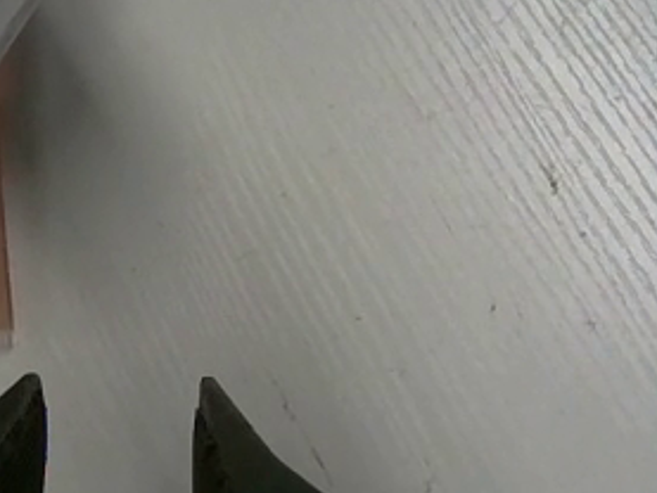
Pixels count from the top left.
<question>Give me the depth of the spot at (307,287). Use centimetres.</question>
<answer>26.7 centimetres</answer>
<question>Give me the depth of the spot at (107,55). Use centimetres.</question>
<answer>27.8 centimetres</answer>
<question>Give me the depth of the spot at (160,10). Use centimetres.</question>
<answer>27.6 centimetres</answer>
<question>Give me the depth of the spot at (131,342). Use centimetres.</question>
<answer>27.4 centimetres</answer>
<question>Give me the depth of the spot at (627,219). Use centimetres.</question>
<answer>25.6 centimetres</answer>
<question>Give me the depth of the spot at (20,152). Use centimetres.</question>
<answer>28.1 centimetres</answer>
